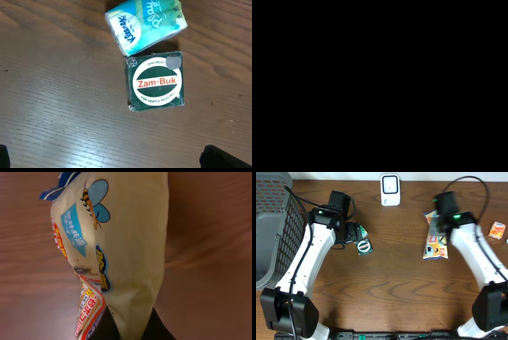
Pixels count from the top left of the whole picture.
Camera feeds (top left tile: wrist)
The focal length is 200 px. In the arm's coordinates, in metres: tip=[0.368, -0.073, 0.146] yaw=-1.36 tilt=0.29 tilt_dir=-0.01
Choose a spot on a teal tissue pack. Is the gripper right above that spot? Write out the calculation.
Teal tissue pack: pixel (146, 18)
Going straight down, the gripper lands at: (94, 92)
Error right in the image ≈ 0.052 m
Error up in the image ≈ 0.084 m
Image right, in the arm's axes = (cos(yaw), sin(yaw)) = (cos(-1.36), sin(-1.36)) = (0.209, -0.978)
Image up, in the arm's axes = (-sin(yaw), cos(yaw)) = (0.978, 0.209)
Move = error right × image right + error up × image up = 0.052 × (0.209, -0.978) + 0.084 × (0.978, 0.209) = (0.093, -0.033) m
Goal = tip + move = (0.368, -0.073) + (0.093, -0.033) = (0.461, -0.106) m
Length of the move = √(0.093² + (-0.033)²) = 0.099 m
Lined up (within 0.02 m)? 0.099 ≥ 0.02, so no
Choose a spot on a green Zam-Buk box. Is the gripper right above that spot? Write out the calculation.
Green Zam-Buk box: pixel (157, 81)
Going straight down, the gripper lands at: (94, 92)
Error right in the image ≈ 0.070 m
Error up in the image ≈ 0.017 m
Image right, in the arm's axes = (cos(yaw), sin(yaw)) = (cos(-1.36), sin(-1.36)) = (0.209, -0.978)
Image up, in the arm's axes = (-sin(yaw), cos(yaw)) = (0.978, 0.209)
Move = error right × image right + error up × image up = 0.070 × (0.209, -0.978) + 0.017 × (0.978, 0.209) = (0.031, -0.065) m
Goal = tip + move = (0.368, -0.073) + (0.031, -0.065) = (0.399, -0.138) m
Length of the move = √(0.031² + (-0.065)²) = 0.072 m
Lined up (within 0.02 m)? 0.072 ≥ 0.02, so no
